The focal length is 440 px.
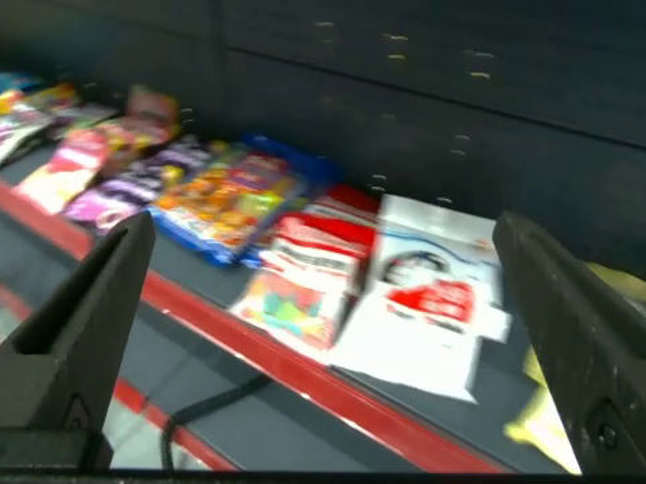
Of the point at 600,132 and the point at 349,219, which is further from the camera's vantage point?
the point at 349,219

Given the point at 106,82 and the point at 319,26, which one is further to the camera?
the point at 106,82

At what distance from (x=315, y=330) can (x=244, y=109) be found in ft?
1.316

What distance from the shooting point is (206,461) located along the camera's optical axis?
0.796 m

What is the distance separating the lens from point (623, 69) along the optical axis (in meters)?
0.437

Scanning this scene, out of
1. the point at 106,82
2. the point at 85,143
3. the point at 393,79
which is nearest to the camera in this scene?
the point at 393,79

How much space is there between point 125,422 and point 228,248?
604mm

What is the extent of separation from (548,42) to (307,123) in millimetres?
319

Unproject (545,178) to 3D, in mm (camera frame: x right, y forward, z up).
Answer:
(260, 536, 74)

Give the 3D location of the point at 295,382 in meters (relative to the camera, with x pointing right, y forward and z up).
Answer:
(-0.030, 0.480, -0.154)

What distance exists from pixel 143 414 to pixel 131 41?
0.707 metres

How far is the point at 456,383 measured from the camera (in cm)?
43.8

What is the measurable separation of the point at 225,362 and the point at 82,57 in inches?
26.55

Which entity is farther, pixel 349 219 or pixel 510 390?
pixel 349 219

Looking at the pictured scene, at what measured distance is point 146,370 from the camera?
2.900ft

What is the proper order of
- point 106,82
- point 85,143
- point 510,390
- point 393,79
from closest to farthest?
point 510,390
point 393,79
point 85,143
point 106,82

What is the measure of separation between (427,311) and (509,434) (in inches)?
5.20

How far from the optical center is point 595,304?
0.316 feet

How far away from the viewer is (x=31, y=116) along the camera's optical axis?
29.63 inches

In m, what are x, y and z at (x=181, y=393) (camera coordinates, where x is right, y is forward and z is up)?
(-0.279, 0.852, -0.300)

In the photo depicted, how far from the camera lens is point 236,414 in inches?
32.46

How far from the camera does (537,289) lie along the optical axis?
10.9 centimetres

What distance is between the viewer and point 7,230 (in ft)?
3.769
